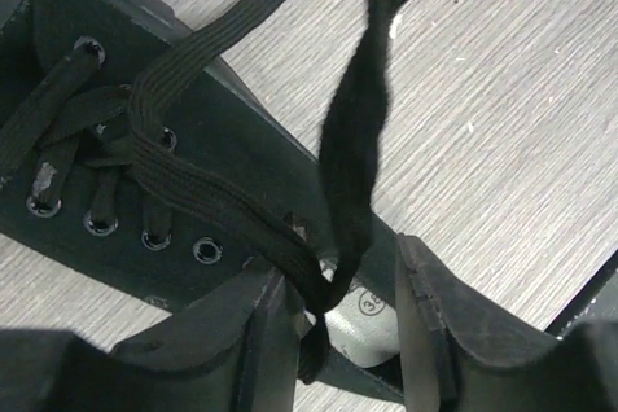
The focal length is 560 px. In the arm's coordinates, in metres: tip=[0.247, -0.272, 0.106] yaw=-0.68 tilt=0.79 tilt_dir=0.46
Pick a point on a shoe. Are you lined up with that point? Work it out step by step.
Shoe: at (16, 83)
Where the gripper would land if lowered vertically: (290, 201)
Offset right in the picture ≈ -0.080 m
Offset up in the picture ≈ 0.041 m
Picture right, in the arm's axes = (cos(yaw), sin(yaw)) = (cos(-0.68), sin(-0.68)) = (0.778, -0.629)
Picture up, in the arm's axes = (-sin(yaw), cos(yaw)) = (0.629, 0.778)
Move = offset right × picture right + offset up × picture up = -0.080 × (0.778, -0.629) + 0.041 × (0.629, 0.778) = (-0.036, 0.082) m
Target = tip + move = (0.247, -0.272) + (-0.036, 0.082) = (0.211, -0.190) m
Length of the move = √((-0.036)² + 0.082²) = 0.090 m
Lined up (within 0.02 m)? 0.090 ≥ 0.02, so no
